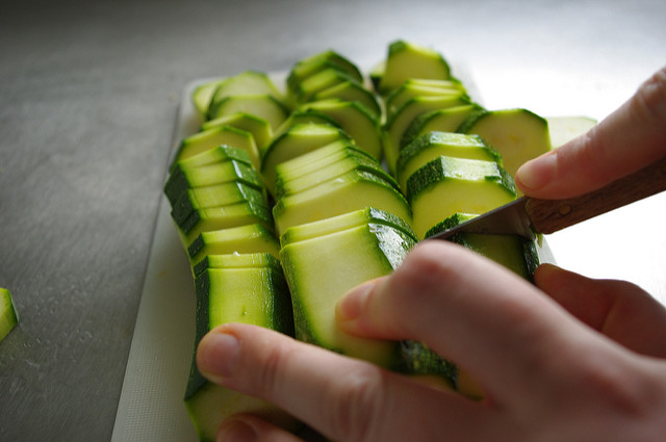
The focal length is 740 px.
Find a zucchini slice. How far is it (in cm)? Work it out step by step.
Pixel: (456, 189)
Edge pixels: (409, 201), (512, 178)
Size in pixels = √((512 − 409)² + (201 − 178)²) = 106 px
Real size ≈ 4.8 cm
Depth = focal length × real size / size in pixels = 740 × 4.8 / 106 = 33.5 cm
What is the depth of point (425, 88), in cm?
44.3
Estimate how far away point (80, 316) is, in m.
0.369
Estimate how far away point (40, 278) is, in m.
0.392
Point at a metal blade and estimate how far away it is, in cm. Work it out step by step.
Pixel: (496, 222)
Edge pixels: (427, 238), (529, 216)
Size in pixels = √((529 − 427)² + (238 − 216)²) = 104 px
Real size ≈ 4.3 cm
Depth = focal length × real size / size in pixels = 740 × 4.3 / 104 = 30.6 cm
